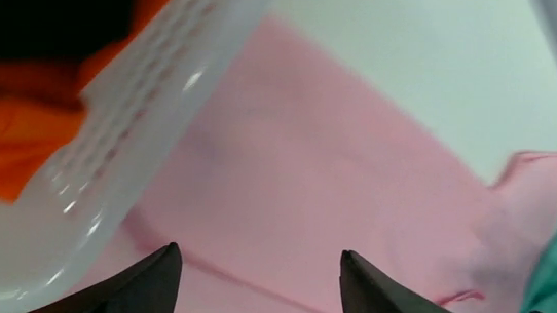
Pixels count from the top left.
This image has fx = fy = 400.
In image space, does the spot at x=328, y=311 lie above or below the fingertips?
below

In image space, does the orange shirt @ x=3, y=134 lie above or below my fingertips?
above

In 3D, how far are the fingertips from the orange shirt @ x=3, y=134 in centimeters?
around 11.7 cm

